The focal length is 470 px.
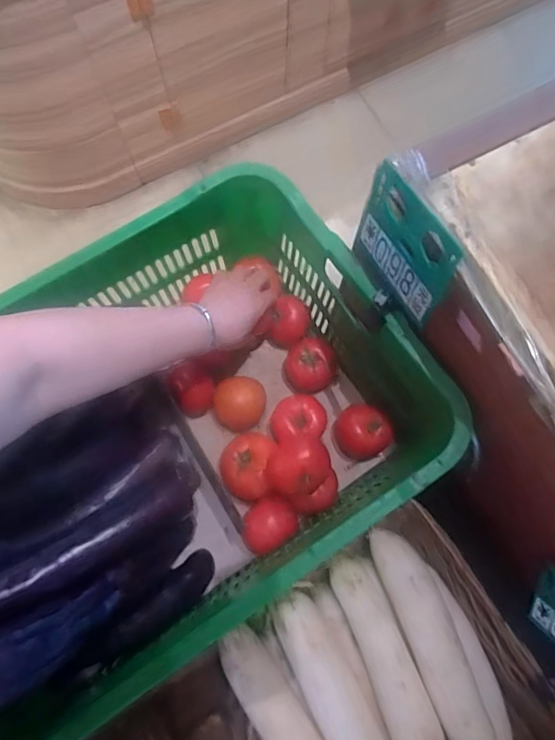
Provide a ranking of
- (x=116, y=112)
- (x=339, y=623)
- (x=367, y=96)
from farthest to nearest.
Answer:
(x=367, y=96) > (x=116, y=112) > (x=339, y=623)

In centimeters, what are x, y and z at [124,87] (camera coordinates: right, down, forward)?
(-37.0, -68.3, 113.5)

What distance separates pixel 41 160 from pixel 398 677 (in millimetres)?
1386

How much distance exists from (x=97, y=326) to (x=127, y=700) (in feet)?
1.051

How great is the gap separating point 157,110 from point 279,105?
15.60 inches

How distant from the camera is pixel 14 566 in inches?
17.99

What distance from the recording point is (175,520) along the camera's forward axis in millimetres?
538

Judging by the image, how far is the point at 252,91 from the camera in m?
1.345

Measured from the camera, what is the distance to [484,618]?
0.542 m

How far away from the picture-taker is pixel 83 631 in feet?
1.456

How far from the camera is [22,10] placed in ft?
2.923

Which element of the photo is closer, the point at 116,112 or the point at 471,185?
the point at 471,185

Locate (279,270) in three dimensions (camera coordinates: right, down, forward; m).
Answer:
(0.003, -0.144, 0.675)

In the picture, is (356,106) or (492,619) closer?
(492,619)

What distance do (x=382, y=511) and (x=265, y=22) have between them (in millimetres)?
1241

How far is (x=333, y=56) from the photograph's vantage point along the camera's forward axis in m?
1.359

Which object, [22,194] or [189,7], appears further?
[22,194]

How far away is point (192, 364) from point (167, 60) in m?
0.905

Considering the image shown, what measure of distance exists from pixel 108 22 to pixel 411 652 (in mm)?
1244

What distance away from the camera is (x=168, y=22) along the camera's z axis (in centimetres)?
104.5

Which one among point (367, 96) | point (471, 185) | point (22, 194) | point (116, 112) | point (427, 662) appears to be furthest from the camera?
point (367, 96)

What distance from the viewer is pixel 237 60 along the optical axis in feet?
4.036

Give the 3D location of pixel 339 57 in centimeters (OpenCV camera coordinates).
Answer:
(18.1, -91.6, 137.2)
